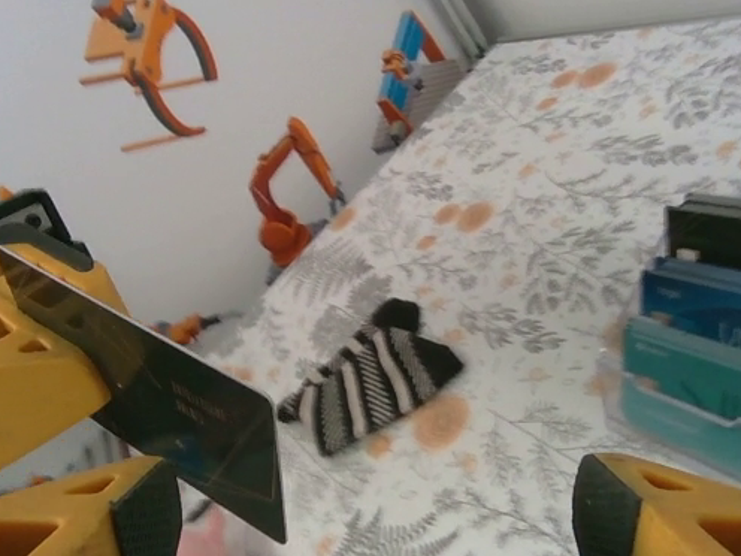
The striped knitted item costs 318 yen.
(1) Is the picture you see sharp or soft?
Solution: The picture is rather soft and grainy, with slightly blurred details.
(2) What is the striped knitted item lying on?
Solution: A white cloth with a leaf pattern
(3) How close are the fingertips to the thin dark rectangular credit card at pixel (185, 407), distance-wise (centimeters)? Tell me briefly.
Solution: Something like 5.4 cm.
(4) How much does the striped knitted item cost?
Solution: 318 yen
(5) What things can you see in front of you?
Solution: A dark card, a striped knitted item, a clear holder of cards, a patterned cloth and orange robot arm pictures
